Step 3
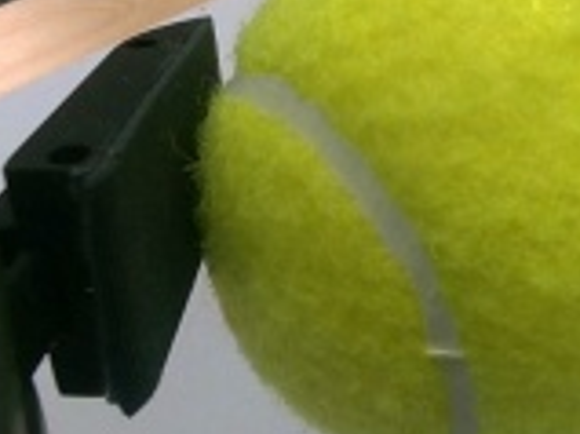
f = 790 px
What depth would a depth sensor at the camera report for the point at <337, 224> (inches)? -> 3.2 inches
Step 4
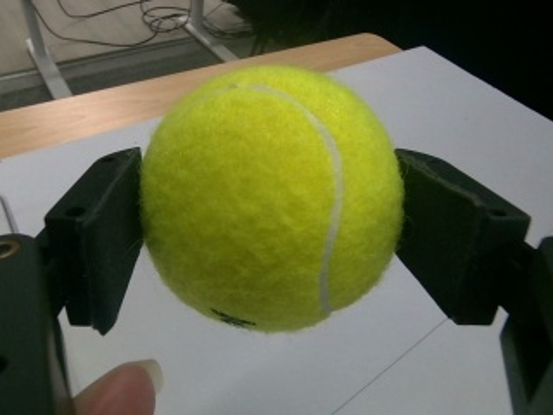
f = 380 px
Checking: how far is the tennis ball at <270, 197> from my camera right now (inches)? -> 3.2 inches
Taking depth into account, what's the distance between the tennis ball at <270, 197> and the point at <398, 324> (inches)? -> 8.9 inches
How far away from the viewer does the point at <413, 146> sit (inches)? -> 16.6 inches
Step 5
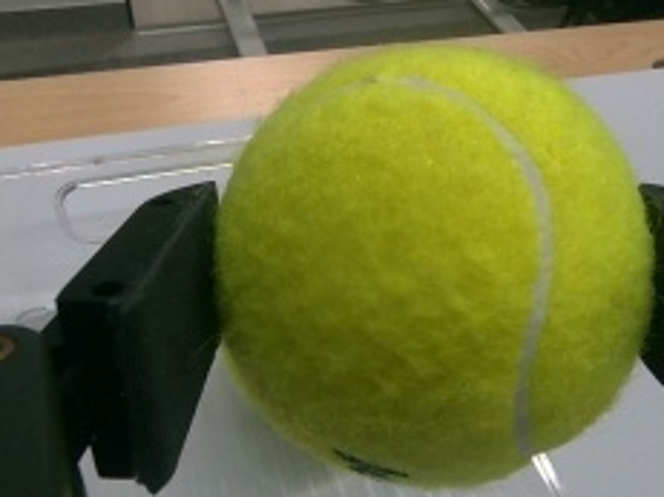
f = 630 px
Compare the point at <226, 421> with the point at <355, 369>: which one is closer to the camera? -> The point at <355, 369>
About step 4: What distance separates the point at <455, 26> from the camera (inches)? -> 48.3 inches
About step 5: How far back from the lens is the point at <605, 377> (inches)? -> 3.4 inches
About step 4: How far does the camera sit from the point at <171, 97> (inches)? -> 17.2 inches
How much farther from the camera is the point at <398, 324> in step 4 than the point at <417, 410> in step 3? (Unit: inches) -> 7.3 inches
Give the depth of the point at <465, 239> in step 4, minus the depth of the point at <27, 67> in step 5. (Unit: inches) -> -59.1 inches
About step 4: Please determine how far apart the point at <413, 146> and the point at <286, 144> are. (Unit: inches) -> 14.7 inches
